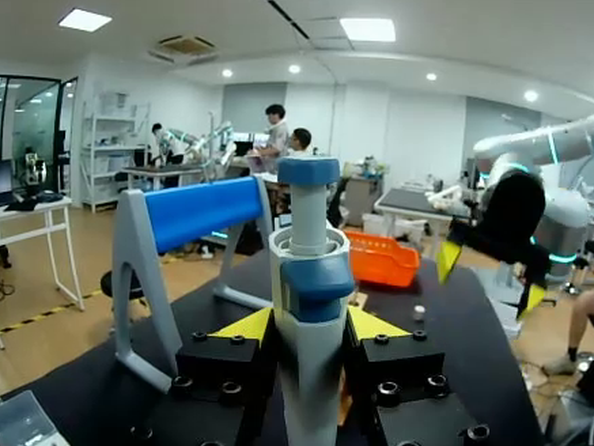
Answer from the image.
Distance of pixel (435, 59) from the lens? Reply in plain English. Pixel (435, 59) appears at a camera distance of 3.17 m.
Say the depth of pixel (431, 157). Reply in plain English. Seen from the camera, pixel (431, 157) lies at a depth of 4.91 m.
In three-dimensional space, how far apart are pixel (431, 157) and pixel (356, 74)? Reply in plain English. The distance from pixel (431, 157) to pixel (356, 74) is 2.07 m.
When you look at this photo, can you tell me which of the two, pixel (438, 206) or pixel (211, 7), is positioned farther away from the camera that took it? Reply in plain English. Comparing how far pixel (438, 206) and pixel (211, 7) are from the camera, the farther is pixel (211, 7).
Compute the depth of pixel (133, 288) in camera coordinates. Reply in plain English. The distance from the camera to pixel (133, 288) is 1.27 m.
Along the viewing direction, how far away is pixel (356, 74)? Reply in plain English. Along the camera's viewing axis, pixel (356, 74) is 4.50 m out.
